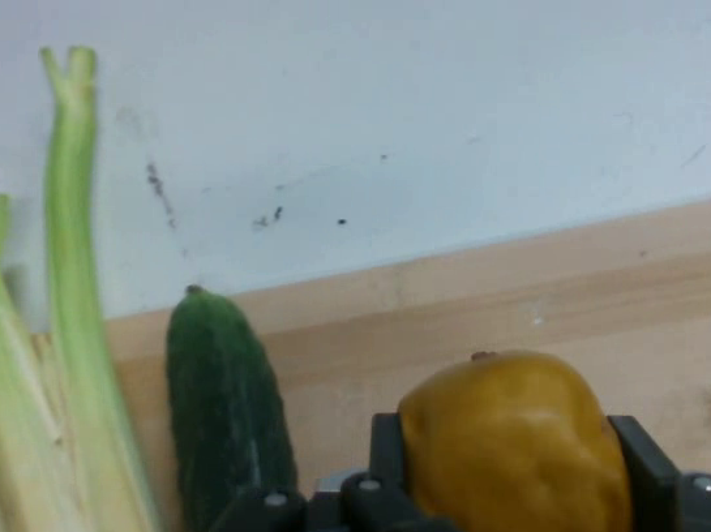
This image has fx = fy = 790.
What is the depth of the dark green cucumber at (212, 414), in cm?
27.5
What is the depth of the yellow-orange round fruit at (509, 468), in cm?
15.1
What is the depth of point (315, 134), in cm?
35.7
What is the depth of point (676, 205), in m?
0.304
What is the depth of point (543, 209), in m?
0.320
